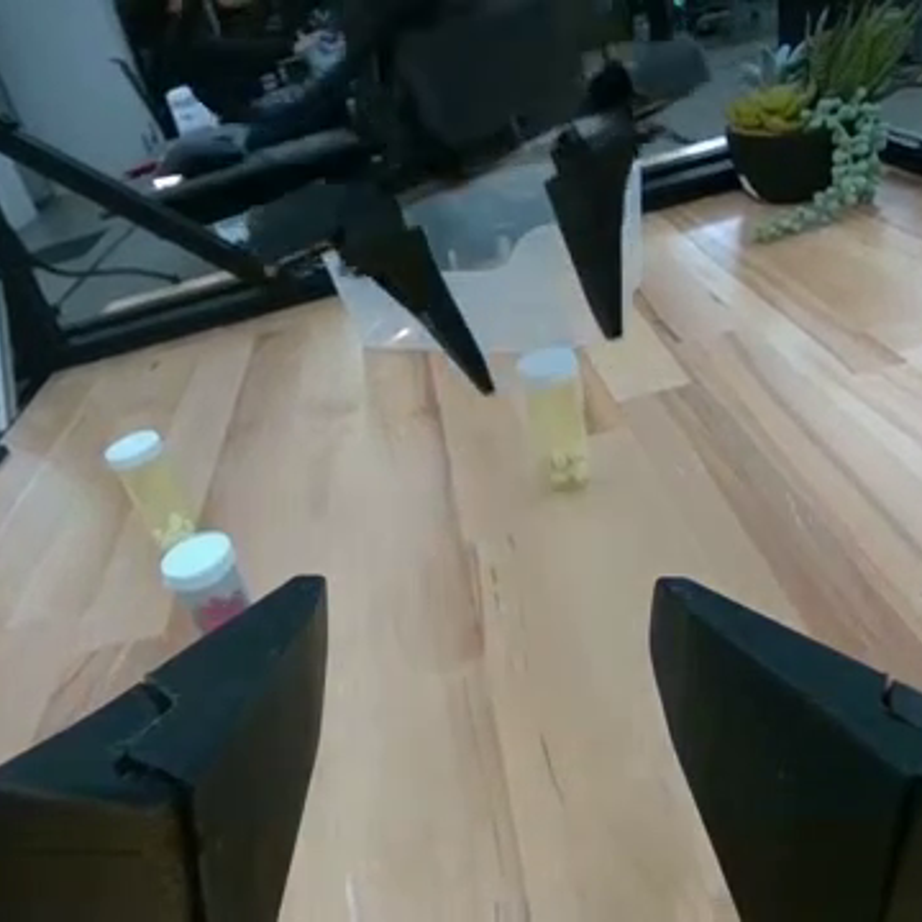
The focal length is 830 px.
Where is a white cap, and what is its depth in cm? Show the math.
Position in the image: (198, 562)
Opposite edges: (162, 562), (234, 562)
Size in pixels = 234 - 162 = 72 px
True size ≈ 2.7 cm
Depth = focal length * true size / size in pixels = 830 * 2.7 / 72 = 31.1 cm
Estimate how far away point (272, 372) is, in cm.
59.9
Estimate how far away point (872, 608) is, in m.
0.278
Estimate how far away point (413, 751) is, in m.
0.276
